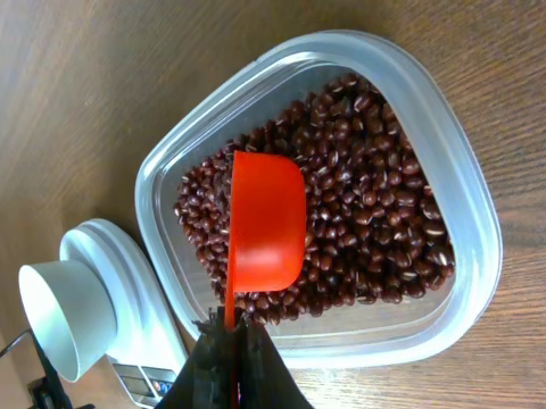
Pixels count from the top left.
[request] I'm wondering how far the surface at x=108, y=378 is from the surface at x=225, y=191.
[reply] 45.9 cm
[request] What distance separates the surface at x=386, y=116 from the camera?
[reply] 13.9 cm
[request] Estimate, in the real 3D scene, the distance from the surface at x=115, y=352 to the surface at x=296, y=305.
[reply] 27.2 cm
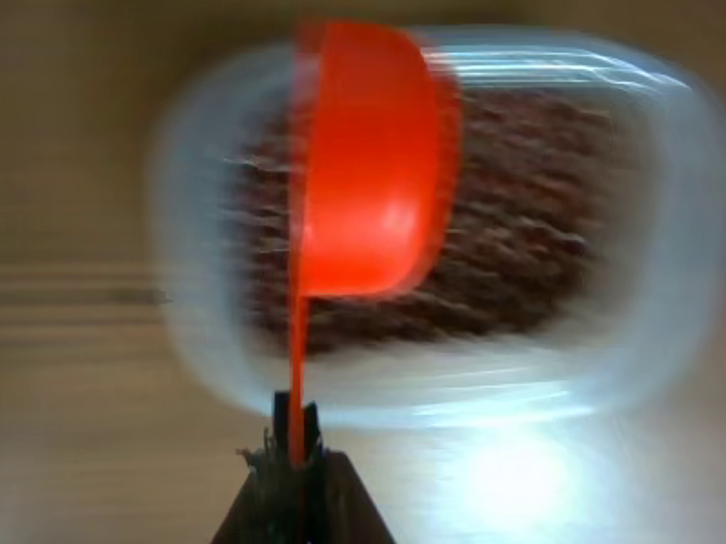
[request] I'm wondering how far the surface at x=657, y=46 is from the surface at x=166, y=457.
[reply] 27.9 cm
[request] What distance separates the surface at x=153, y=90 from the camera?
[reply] 22.4 cm
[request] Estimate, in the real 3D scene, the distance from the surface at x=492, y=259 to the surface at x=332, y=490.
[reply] 15.4 cm
